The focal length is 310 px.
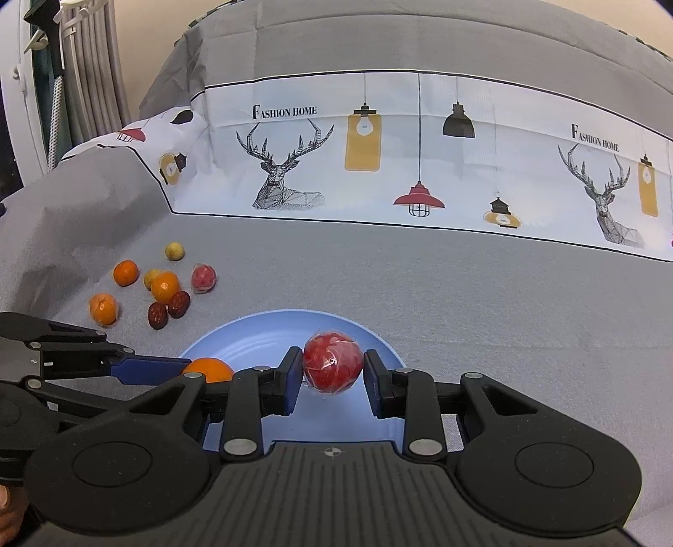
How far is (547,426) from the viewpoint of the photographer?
5.6 centimetres

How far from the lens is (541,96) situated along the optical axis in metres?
0.41

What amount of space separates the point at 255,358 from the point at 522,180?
496 mm

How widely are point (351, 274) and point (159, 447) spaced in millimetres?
318

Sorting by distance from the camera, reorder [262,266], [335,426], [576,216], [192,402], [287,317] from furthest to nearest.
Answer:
[576,216], [262,266], [287,317], [335,426], [192,402]

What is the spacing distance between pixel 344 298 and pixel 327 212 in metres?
0.20

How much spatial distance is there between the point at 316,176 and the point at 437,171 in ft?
0.68

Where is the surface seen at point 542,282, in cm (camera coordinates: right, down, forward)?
(25.7, 0.0, 32.5)

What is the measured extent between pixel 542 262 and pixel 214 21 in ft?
2.54

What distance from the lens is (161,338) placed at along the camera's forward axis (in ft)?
0.96

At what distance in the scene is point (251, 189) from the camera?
0.54 m

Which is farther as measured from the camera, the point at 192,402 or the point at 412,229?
the point at 412,229

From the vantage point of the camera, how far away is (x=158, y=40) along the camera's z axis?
637 millimetres

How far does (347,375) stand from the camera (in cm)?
13.6

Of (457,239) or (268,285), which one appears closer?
(268,285)

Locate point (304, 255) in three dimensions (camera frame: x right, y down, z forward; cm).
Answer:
(-3.5, -3.4, 39.6)

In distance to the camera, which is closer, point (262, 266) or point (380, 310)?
point (380, 310)

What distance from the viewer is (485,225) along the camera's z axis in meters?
0.43

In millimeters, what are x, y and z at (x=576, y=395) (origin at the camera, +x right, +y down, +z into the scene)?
(215, 100, 203)

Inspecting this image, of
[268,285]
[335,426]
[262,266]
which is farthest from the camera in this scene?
[262,266]

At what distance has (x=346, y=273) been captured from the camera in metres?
0.36

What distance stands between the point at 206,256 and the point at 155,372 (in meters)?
0.26

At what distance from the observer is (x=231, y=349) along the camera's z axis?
268 millimetres
